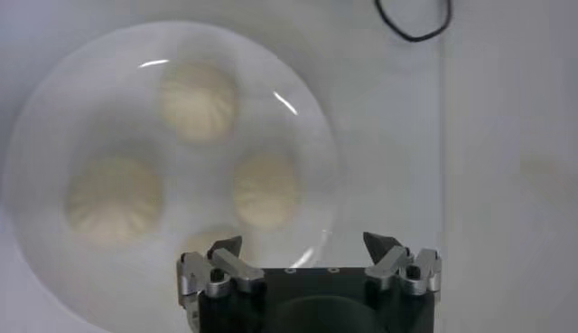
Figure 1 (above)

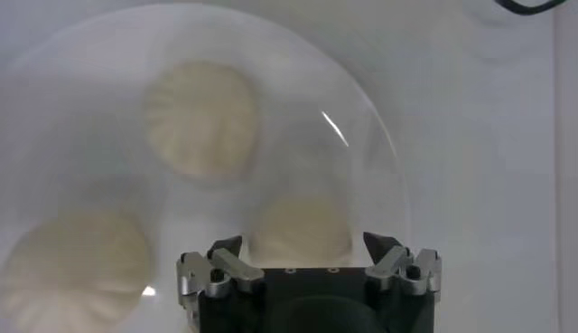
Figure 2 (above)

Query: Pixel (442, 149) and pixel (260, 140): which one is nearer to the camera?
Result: pixel (260, 140)
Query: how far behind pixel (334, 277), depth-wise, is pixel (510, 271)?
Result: 14.9 cm
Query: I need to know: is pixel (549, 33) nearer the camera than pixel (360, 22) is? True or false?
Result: false
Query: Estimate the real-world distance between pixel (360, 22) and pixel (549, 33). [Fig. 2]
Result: 23.0 cm
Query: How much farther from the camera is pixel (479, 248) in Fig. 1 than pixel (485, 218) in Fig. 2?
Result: 11.5 cm
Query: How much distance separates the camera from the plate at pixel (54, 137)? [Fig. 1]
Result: 26.2 cm
